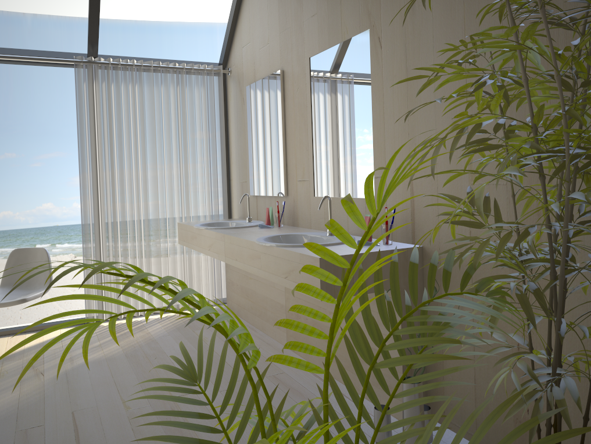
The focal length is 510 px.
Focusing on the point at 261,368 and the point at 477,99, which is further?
the point at 261,368

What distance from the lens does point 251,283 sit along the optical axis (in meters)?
3.92

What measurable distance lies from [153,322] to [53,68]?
37.1 ft

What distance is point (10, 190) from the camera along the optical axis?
12.8m

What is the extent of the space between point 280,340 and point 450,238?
1.68 m

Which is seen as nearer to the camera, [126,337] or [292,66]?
[292,66]

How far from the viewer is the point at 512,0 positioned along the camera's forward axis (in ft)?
3.94

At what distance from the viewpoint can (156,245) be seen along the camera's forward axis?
168 inches

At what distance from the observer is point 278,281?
2.47 m

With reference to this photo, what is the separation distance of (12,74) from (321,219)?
41.1ft

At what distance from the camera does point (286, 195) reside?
3550 mm

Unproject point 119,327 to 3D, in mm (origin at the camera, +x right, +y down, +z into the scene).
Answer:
(-1356, 812, 4016)

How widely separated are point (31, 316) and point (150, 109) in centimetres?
1114

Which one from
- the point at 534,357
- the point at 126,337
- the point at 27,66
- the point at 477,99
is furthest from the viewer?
the point at 27,66

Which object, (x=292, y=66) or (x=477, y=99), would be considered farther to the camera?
(x=292, y=66)

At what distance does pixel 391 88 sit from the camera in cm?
243

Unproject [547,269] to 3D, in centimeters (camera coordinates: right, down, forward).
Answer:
(55, 10, 113)

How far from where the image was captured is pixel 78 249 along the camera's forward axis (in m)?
13.6

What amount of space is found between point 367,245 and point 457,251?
0.41 meters

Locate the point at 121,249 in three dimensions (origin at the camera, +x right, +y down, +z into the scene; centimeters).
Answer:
(-140, 22, 417)

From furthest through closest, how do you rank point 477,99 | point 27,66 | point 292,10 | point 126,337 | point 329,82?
point 27,66 > point 126,337 > point 292,10 > point 329,82 > point 477,99

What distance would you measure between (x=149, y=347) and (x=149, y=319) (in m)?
0.74

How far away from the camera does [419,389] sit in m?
0.87
